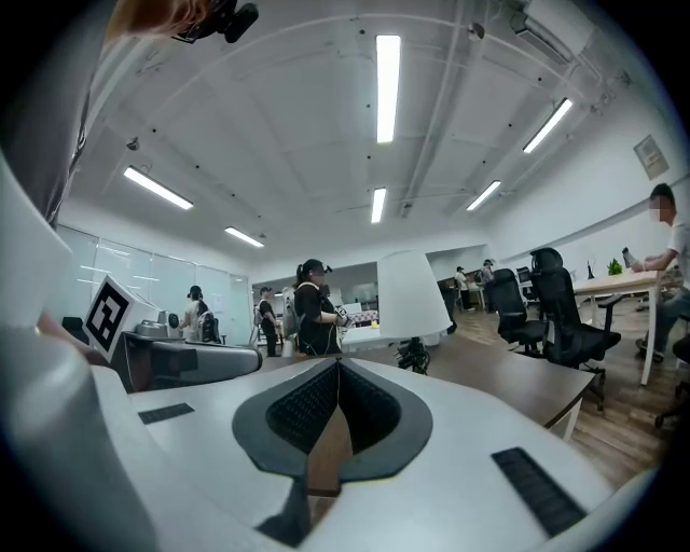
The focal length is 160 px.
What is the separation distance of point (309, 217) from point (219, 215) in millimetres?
2309

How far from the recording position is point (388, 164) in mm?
2698

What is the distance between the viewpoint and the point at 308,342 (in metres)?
1.279

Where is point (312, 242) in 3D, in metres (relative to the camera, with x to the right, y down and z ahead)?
(-0.928, -0.949, 4.564)

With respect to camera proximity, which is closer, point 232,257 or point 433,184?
point 433,184

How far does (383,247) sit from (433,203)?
1.886 meters

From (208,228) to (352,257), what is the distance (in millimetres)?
3843

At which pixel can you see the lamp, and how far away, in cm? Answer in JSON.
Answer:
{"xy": [412, 294], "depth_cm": 28.1}

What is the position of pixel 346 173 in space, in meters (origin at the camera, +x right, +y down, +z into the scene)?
(0.041, -1.984, 2.865)

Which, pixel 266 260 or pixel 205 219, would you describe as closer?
pixel 205 219

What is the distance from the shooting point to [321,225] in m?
4.602

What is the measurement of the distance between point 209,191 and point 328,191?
2.461 metres

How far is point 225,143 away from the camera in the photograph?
1709 millimetres

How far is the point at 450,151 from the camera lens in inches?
89.12

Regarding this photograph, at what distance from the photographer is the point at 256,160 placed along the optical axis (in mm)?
2186

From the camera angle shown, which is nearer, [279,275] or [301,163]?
[301,163]

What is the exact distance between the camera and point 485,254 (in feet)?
13.450

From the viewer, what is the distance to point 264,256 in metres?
4.662
